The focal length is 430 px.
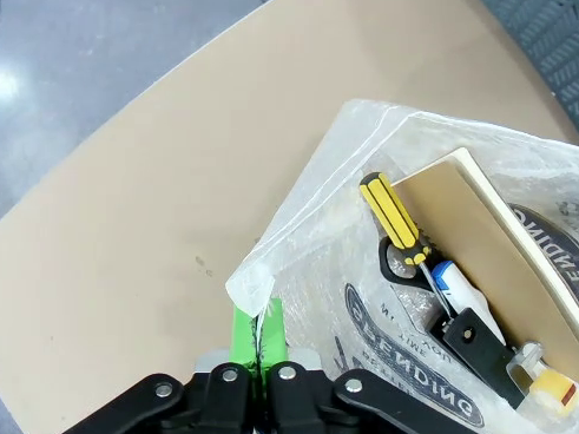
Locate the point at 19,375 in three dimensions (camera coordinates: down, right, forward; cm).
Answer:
(18.1, -30.7, 39.8)

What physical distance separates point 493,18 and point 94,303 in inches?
19.38

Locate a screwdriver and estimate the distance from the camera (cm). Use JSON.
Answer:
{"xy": [393, 219], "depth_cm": 28.6}

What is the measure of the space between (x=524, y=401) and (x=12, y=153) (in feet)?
5.523

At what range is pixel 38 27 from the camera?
137.5cm

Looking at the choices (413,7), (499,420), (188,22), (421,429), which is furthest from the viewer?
(188,22)

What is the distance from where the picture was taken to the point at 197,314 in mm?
382

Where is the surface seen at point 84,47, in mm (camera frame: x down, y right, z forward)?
(-624, -738, 1353)

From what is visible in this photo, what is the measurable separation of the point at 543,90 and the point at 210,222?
350 mm

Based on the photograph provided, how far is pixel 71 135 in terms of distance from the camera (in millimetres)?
1346

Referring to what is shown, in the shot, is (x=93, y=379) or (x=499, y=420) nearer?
(x=499, y=420)

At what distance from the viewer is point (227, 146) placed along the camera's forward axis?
38.3 centimetres

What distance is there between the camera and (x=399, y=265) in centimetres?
30.9

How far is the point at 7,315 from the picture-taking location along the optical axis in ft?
1.311

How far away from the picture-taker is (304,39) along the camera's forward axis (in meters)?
0.378

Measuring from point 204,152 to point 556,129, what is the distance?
34.2 centimetres

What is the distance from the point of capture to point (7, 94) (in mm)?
1377

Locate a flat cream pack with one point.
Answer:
(520, 264)

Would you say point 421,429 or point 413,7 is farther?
point 413,7
